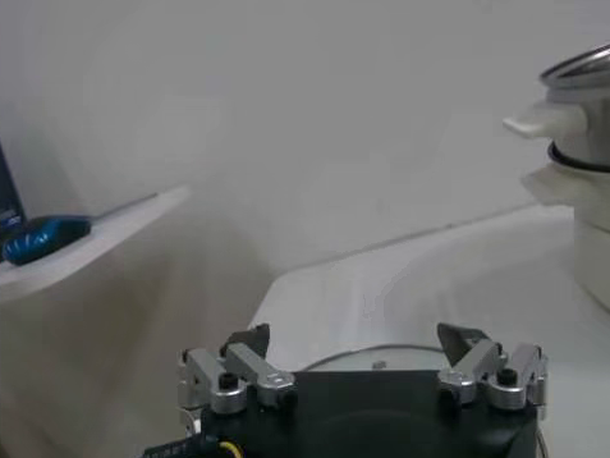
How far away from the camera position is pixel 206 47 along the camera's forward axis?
67.4 cm

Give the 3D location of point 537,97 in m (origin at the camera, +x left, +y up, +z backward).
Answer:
(-0.351, 0.198, -0.610)

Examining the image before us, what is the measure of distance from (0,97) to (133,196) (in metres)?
0.278

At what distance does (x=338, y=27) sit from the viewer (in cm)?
63.0

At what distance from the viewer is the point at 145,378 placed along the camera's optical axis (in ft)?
3.020

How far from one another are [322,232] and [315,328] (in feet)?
0.758

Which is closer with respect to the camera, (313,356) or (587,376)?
(587,376)

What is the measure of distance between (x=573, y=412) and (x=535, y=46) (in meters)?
0.517

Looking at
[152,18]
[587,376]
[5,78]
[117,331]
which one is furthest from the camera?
[117,331]

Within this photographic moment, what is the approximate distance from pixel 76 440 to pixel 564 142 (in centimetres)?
117.7

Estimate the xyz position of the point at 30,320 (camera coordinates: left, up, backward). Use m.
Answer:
(0.582, -0.194, -0.923)

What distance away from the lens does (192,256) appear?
80.0cm

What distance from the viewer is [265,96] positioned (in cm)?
68.2

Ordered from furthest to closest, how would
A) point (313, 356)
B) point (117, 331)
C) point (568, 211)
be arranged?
point (117, 331)
point (568, 211)
point (313, 356)

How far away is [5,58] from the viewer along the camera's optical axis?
0.738 metres

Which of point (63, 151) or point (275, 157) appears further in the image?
point (63, 151)

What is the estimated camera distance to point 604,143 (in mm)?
292

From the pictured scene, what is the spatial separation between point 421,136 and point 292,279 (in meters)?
0.320

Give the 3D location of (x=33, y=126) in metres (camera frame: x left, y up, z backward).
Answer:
(0.477, 0.181, -0.769)

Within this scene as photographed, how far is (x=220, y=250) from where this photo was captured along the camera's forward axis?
30.94 inches

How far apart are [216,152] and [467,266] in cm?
44.5

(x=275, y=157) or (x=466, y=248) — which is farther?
(x=275, y=157)

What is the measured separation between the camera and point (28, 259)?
1.429 feet
